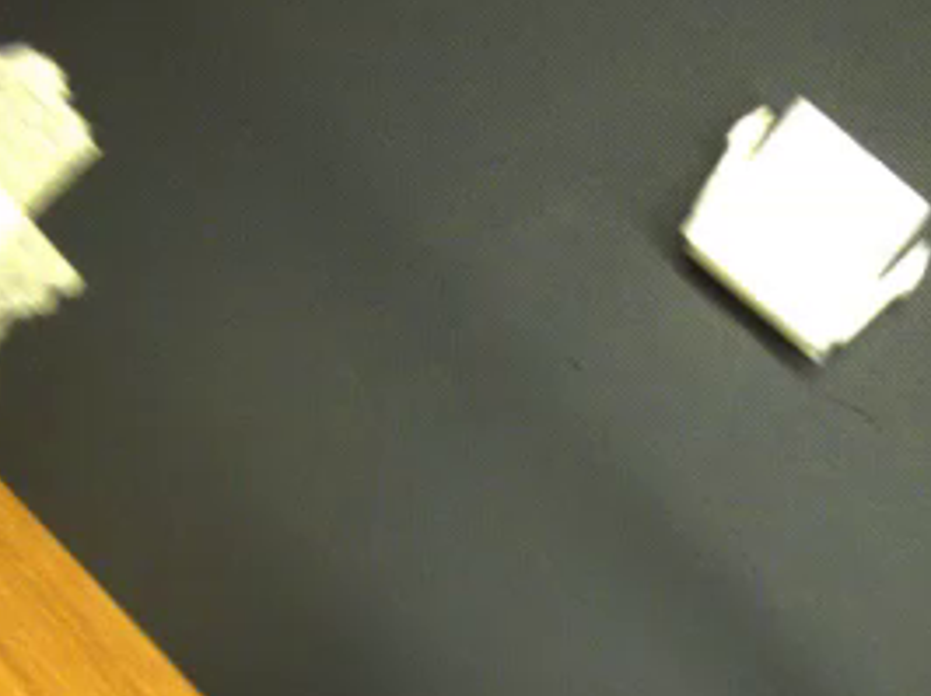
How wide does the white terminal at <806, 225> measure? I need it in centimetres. Side to side, the width of the white terminal at <806, 225> is about 2.7 cm.
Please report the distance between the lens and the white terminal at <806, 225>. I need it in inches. The camera sees the white terminal at <806, 225> at a depth of 10.2 in.
